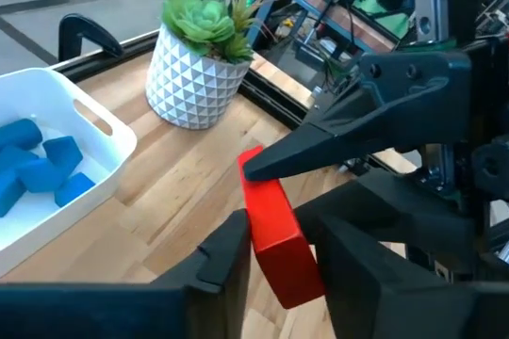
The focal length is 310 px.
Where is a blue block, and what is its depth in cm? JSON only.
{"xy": [78, 184], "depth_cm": 31.4}
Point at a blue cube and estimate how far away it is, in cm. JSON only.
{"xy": [41, 175], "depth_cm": 30.0}
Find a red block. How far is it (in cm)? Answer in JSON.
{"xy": [281, 248], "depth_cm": 8.6}
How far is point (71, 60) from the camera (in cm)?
44.2
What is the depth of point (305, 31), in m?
2.667
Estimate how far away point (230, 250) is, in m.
0.074
